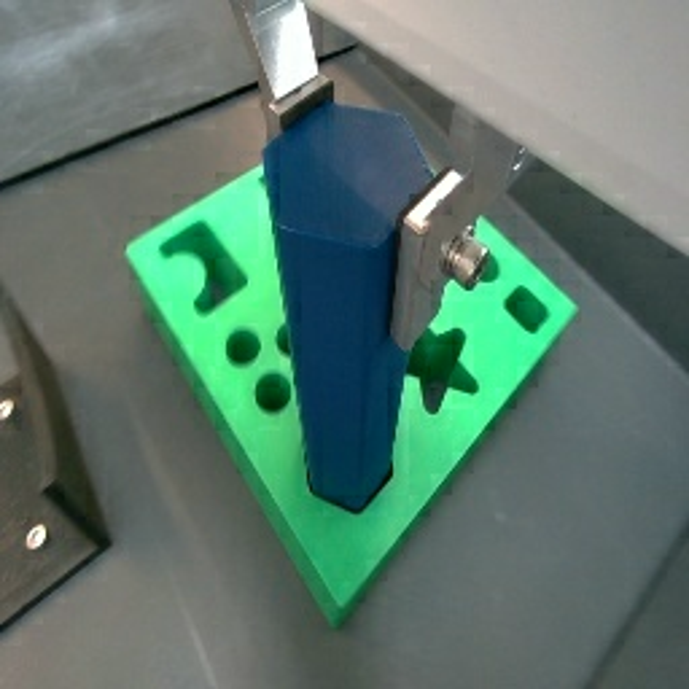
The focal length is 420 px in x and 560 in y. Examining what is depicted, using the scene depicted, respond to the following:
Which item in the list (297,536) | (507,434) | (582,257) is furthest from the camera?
(582,257)

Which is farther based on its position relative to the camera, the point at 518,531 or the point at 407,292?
the point at 518,531

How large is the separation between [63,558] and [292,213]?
229mm

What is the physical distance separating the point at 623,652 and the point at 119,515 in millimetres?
308

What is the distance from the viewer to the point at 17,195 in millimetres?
378

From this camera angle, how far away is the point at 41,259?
1.138ft

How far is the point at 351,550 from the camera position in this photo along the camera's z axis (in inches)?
8.42

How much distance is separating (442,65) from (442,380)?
24.5 cm

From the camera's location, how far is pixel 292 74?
13.4 cm

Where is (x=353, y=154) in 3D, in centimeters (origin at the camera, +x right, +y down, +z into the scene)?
(0.5, -4.4, 12.8)

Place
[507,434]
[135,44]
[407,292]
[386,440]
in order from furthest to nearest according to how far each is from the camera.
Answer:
[135,44] > [507,434] > [386,440] > [407,292]

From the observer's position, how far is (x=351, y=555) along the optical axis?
0.698ft

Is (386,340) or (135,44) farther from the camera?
(135,44)

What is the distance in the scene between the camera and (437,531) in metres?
0.272

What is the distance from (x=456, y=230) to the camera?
11.2 cm

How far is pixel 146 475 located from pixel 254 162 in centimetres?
25.2

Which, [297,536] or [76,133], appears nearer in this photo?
[297,536]

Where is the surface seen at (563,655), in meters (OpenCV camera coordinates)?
(0.134, 0.138, 0.245)

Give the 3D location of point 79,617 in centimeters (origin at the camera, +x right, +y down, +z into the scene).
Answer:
(-14.6, 11.7, 23.6)

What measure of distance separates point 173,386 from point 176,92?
26.4 cm

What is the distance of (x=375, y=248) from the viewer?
11.0 centimetres

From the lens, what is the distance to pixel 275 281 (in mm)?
290
